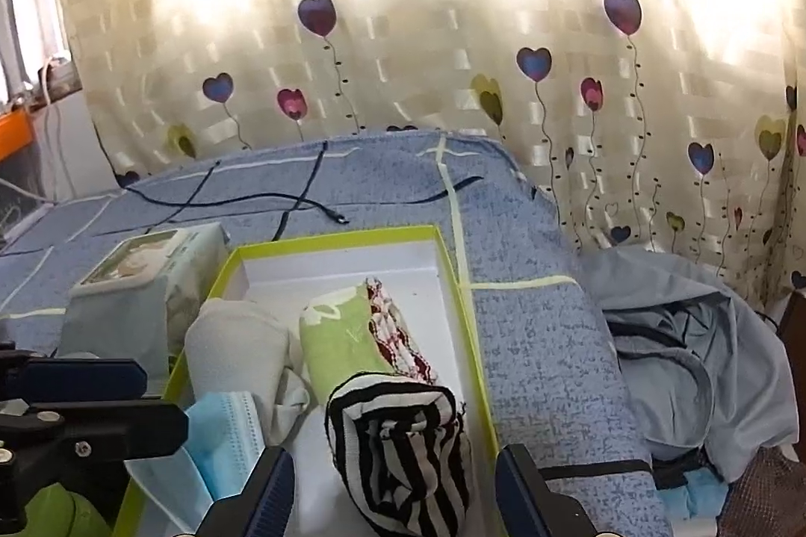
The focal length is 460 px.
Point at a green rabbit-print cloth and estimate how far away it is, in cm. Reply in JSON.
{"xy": [334, 337], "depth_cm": 23.4}
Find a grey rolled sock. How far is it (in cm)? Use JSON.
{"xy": [237, 343], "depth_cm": 21.4}
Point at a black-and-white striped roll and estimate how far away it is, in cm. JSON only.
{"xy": [400, 470], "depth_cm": 15.8}
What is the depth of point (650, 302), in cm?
55.9
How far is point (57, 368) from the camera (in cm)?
14.4
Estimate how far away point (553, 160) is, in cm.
58.6
